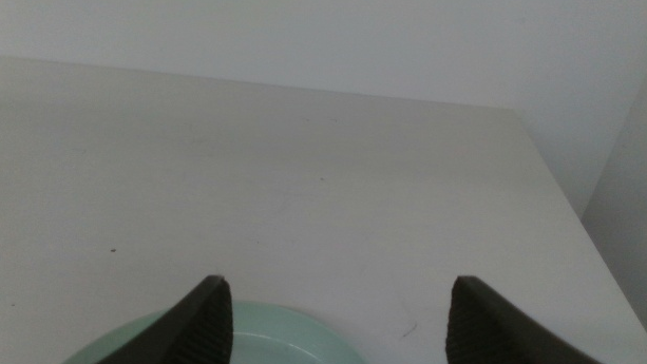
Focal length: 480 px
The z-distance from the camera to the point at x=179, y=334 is 8.4 centimetres.
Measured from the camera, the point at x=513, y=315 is 9.4 centimetres away.
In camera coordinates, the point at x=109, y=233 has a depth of 36.1 centimetres.
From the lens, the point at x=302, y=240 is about 37.3 centimetres away.
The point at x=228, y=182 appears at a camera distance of 43.3 centimetres.
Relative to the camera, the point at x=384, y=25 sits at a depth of 58.6 centimetres.
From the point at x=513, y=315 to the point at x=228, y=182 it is 36.2 centimetres.
